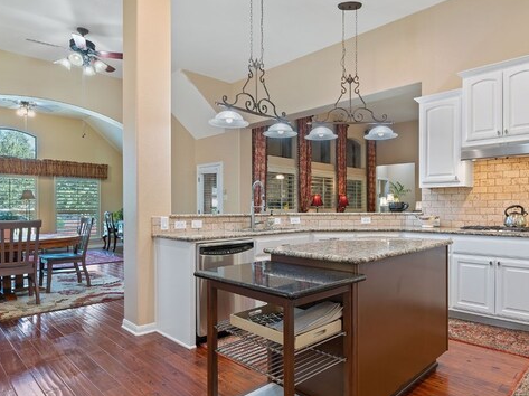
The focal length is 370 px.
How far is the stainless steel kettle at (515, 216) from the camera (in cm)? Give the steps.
Edges: (504, 214), (527, 214)
True size ≈ 24.0 cm
Size in pixels = 527 - 504 = 23 px
Depth = focal length × true size / size in pixels = 370 × 24.0 / 23 = 386.1 cm
